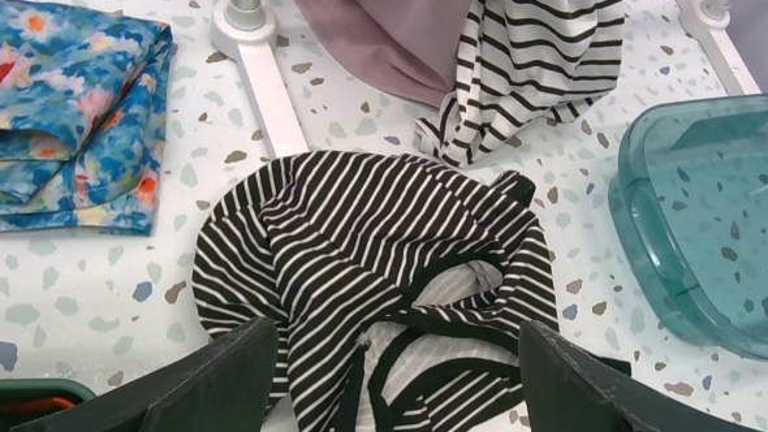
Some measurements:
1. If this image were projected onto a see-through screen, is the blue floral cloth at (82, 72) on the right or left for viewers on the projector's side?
left
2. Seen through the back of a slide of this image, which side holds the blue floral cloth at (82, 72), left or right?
right
